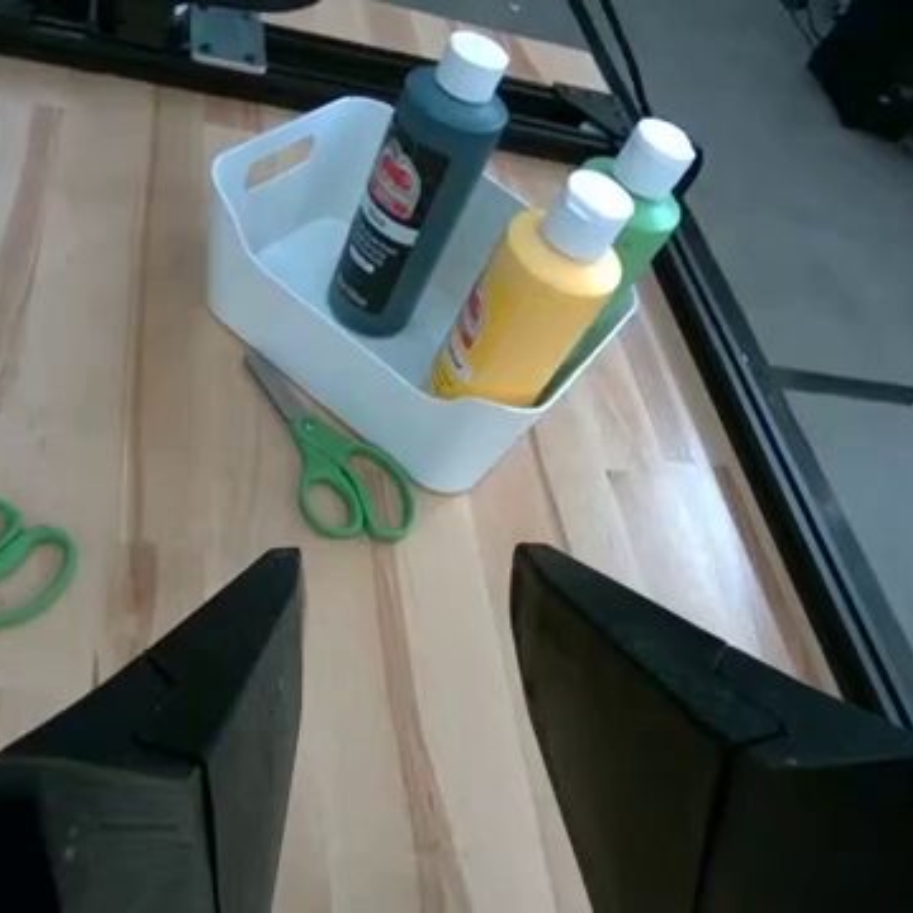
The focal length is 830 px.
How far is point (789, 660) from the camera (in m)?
0.42
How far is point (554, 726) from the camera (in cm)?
10.1
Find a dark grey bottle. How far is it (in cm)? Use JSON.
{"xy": [447, 123], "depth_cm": 35.6}
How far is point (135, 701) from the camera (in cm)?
6.7
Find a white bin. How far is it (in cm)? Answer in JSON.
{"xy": [280, 229], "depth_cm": 47.6}
